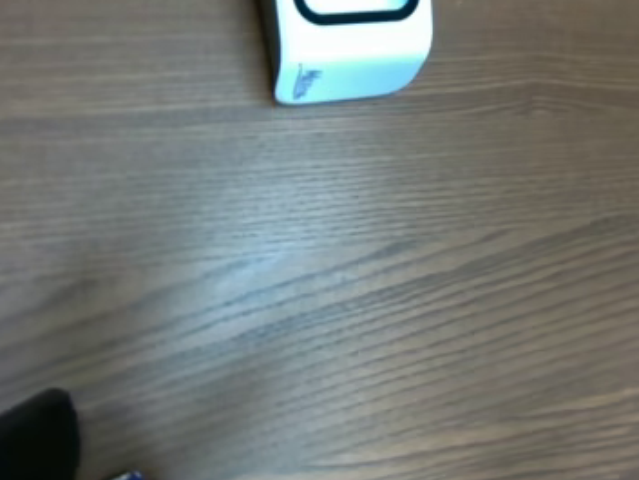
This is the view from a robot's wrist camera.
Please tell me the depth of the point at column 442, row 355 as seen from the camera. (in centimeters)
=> About 37.1 centimeters.
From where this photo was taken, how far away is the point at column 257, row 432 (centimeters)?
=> About 34.1 centimeters.
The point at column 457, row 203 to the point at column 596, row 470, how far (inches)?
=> About 7.9 inches.
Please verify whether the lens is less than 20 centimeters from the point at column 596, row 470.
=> No.
